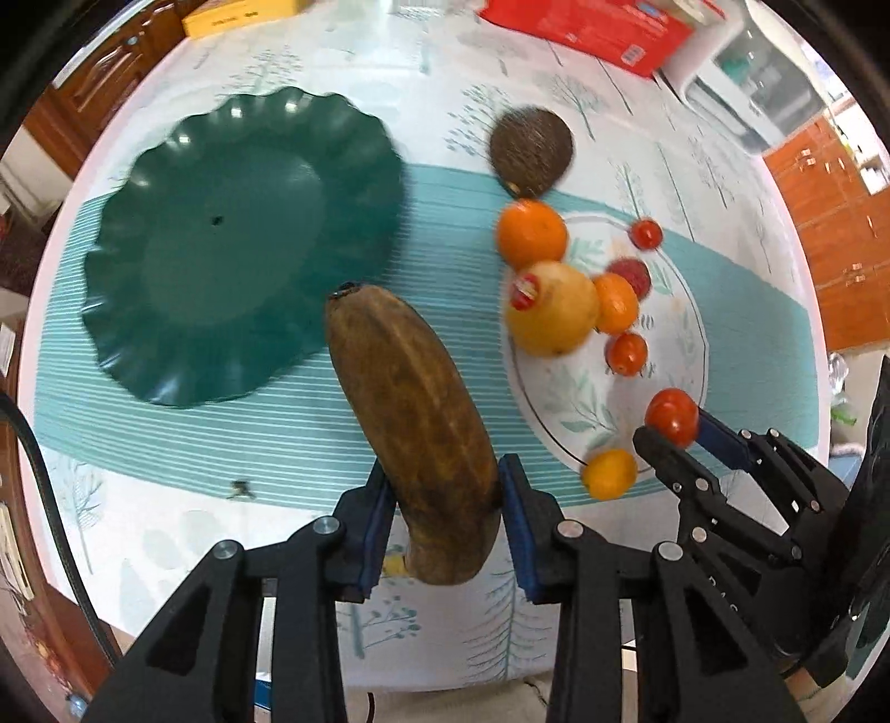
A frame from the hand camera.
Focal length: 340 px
Q: How wide does the hand have to open to take the brown banana?
(A) 0.4 inches (B) 1.2 inches (C) 0.7 inches
A: (B)
Q: I need to know which of the brown banana and the green plate is farther from the camera.
(A) the green plate (B) the brown banana
A: (A)
